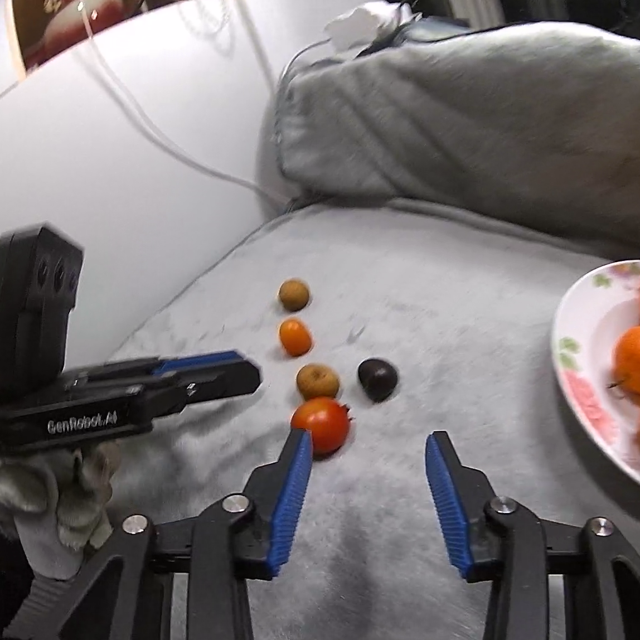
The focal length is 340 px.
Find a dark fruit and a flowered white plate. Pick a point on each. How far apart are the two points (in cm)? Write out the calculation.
Dark fruit: at (379, 378), depth ≈ 20.0 cm
Flowered white plate: at (602, 305), depth ≈ 18.1 cm
Gap across the image ≈ 15.1 cm
Depth gap = 20.0 - 18.1 = 1.9 cm
Straight-line distance = √(gap across the image² + depth gap²) = √(15.1² + 1.9²) = 15.2 cm
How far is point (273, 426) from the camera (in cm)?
21.1
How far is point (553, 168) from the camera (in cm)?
21.8
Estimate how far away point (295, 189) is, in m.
0.478
